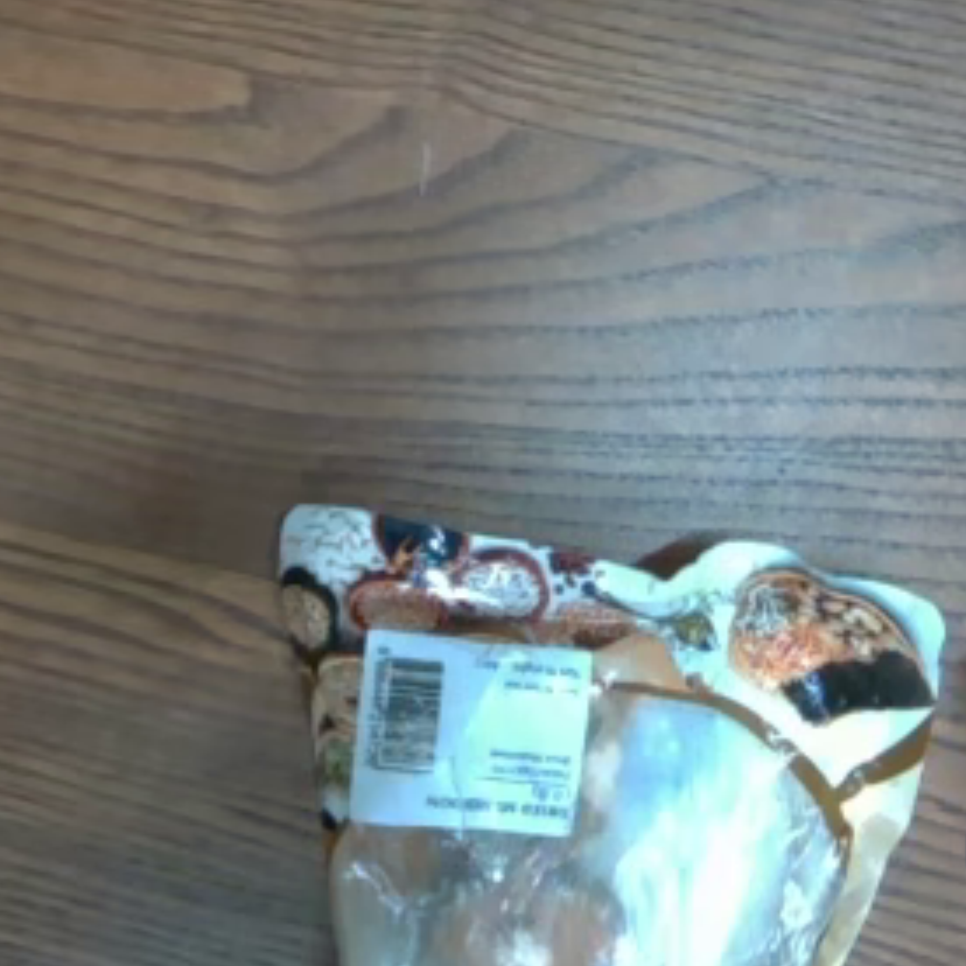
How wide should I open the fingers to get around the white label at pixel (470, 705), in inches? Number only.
1.9
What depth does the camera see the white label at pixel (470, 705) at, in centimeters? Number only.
24.0
